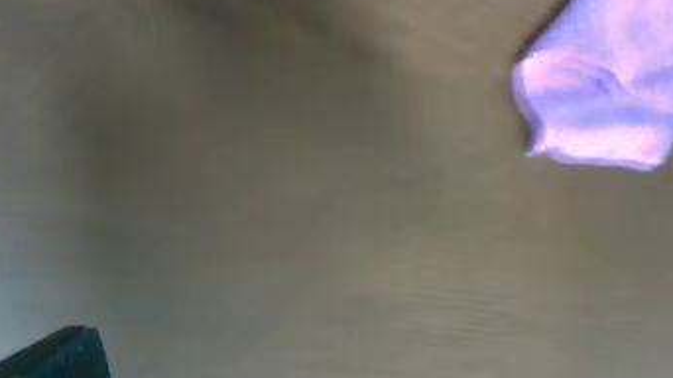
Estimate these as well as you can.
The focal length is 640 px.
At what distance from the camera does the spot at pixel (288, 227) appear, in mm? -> Looks like 284 mm.
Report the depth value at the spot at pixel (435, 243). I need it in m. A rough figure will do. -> It's 0.32 m away.
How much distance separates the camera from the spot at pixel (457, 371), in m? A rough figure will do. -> The depth is 0.31 m.
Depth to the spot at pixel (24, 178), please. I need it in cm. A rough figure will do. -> The depth is 24 cm.
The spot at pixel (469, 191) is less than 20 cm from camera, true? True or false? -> False.
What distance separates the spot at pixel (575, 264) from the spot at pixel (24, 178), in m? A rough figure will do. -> Looks like 0.28 m.
